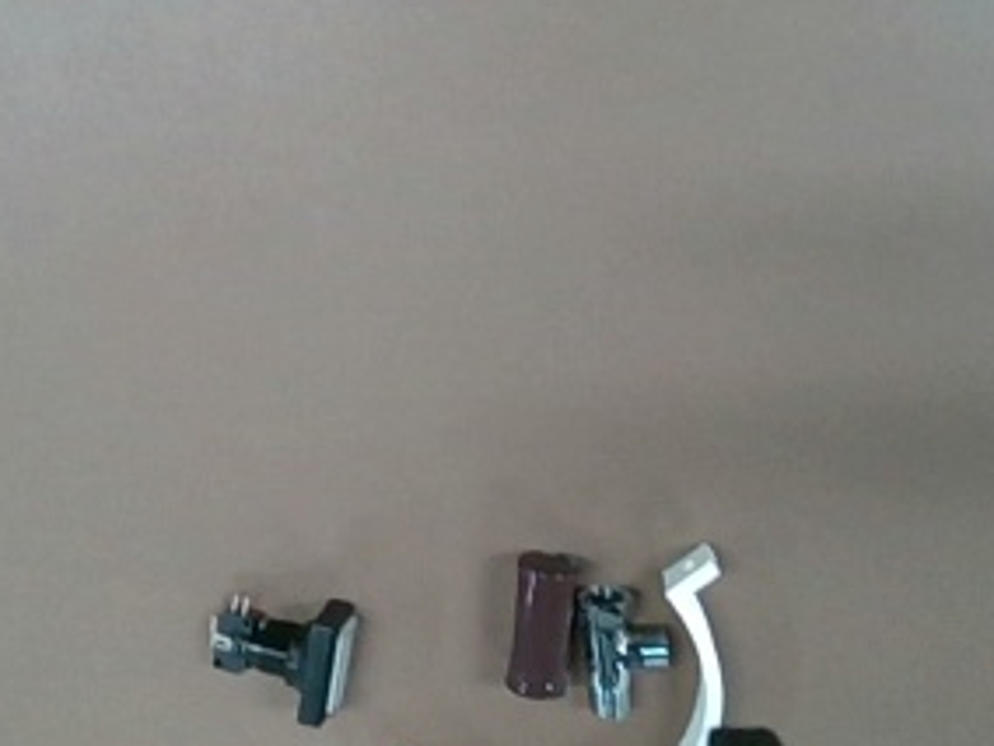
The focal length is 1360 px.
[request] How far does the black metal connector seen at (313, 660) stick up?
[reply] 3.0cm
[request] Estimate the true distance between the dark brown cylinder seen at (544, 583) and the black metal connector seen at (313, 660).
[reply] 11.0cm
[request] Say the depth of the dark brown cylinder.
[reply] 60.6cm
